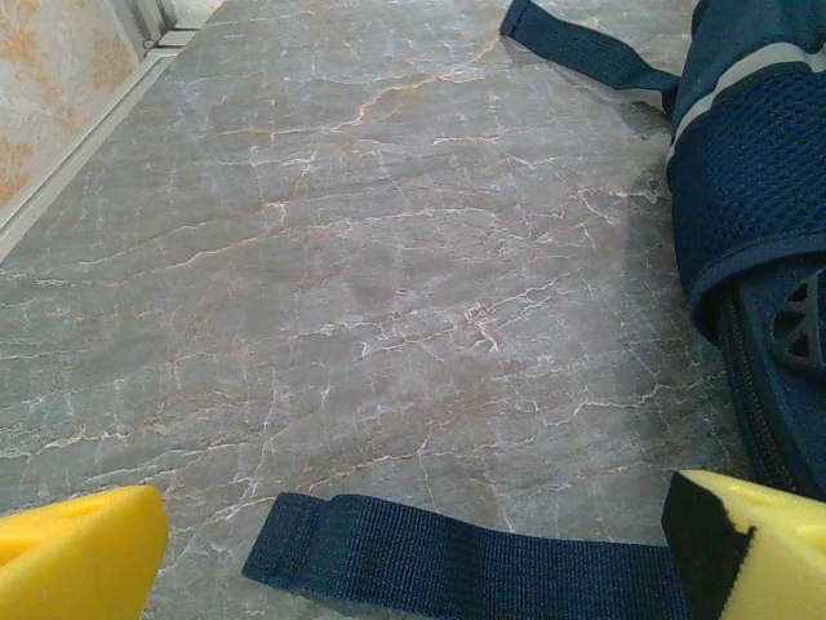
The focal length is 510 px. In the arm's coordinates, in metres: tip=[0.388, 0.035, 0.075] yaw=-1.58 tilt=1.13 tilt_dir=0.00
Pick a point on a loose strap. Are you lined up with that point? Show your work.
Loose strap: at (387, 554)
Where the gripper would land if lowered vertically: (421, 572)
Error right in the picture ≈ -0.009 m
Error up in the picture ≈ 0.004 m
Picture right, in the arm's axes = (cos(yaw), sin(yaw)) = (cos(-1.58), sin(-1.58)) = (-0.009, -1.000)
Picture up, in the arm's axes = (-sin(yaw), cos(yaw)) = (1.000, -0.009)
Move = error right * picture right + error up * picture up = -0.009 * (-0.009, -1.000) + 0.004 * (1.000, -0.009) = (0.004, 0.009) m
Goal = tip + move = (0.388, 0.035) + (0.004, 0.009) = (0.392, 0.044) m
Length of the move = sqrt(0.004^2 + 0.009^2) = 0.010 m
Lined up (within 0.02 m)? 0.010 < 0.02, so yes
